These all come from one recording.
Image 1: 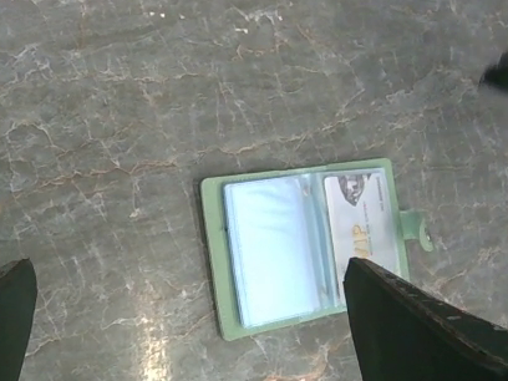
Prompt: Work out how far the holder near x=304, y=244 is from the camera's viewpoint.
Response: ~36.8 centimetres

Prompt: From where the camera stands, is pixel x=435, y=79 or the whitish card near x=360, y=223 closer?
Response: the whitish card near x=360, y=223

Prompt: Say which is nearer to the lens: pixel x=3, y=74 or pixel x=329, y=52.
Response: pixel x=3, y=74

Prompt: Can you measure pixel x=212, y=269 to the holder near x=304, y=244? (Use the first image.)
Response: ~6.7 centimetres

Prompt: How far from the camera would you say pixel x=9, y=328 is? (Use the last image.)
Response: ~12.0 centimetres

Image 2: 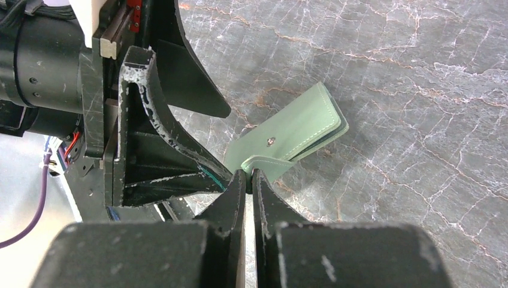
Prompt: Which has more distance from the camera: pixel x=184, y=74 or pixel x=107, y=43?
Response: pixel x=184, y=74

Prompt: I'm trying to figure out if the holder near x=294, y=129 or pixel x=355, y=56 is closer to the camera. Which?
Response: the holder near x=294, y=129

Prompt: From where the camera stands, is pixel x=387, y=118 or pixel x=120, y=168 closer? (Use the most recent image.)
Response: pixel x=120, y=168

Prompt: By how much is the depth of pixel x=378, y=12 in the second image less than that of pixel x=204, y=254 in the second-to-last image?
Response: 12.0 centimetres

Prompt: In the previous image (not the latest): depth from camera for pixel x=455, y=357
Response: ~9.0 centimetres

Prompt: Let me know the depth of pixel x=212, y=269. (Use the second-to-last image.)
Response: ~34.1 centimetres

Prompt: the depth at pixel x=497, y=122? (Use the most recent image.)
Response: ~17.3 centimetres

